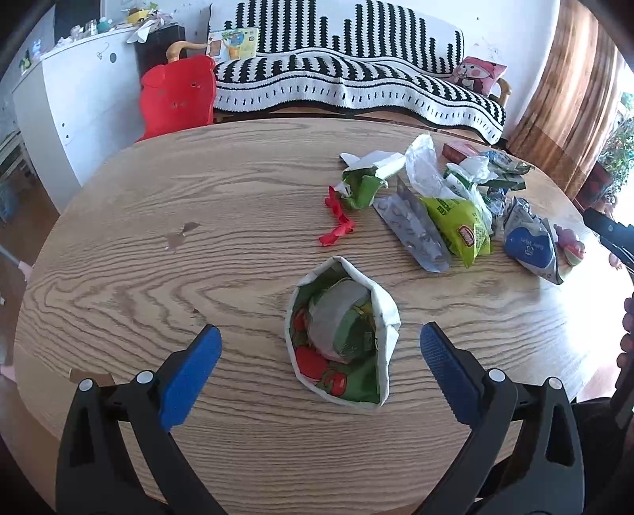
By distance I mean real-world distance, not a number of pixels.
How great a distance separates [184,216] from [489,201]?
0.373 metres

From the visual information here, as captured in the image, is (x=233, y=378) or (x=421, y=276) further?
(x=421, y=276)

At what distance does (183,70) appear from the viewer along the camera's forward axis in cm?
61.5

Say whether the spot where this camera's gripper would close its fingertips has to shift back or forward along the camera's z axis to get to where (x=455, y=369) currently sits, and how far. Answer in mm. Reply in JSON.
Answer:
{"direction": "back", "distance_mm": 56}

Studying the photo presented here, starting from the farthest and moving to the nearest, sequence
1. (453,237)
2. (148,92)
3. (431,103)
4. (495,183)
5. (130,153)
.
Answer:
1. (431,103)
2. (148,92)
3. (130,153)
4. (495,183)
5. (453,237)

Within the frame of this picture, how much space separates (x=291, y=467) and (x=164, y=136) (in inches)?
21.23

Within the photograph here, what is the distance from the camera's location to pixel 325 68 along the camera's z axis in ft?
2.479

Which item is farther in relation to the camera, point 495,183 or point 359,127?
point 359,127

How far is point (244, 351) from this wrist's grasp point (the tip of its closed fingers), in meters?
0.070

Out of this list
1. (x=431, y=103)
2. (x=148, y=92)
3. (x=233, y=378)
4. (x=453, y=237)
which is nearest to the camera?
(x=233, y=378)

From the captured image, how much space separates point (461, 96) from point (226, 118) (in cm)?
106.2

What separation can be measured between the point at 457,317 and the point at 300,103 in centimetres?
94.6

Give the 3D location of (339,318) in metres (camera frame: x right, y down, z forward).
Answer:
(0.012, 0.034, 0.134)

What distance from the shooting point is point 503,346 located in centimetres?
16.9

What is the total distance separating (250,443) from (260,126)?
443mm

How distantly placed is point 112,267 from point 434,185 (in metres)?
0.373

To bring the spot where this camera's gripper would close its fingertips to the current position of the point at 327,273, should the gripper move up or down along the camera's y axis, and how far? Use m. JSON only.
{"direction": "up", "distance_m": 0.026}

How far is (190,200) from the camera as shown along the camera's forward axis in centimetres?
25.4

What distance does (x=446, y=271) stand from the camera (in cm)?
21.8

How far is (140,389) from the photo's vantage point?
55mm

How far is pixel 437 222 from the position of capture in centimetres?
21.0

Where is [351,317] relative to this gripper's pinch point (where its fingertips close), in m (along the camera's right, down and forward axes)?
(0.018, -0.002, 0.001)

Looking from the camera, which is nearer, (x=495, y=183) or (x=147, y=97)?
(x=495, y=183)

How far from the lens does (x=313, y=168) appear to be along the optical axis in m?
0.304

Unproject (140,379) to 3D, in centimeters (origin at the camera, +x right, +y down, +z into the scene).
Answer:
(-6.1, 4.2, 5.9)

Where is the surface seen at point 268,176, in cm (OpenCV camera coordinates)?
(-6.2, -10.0, 28.7)

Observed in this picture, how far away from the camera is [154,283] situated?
0.612 feet
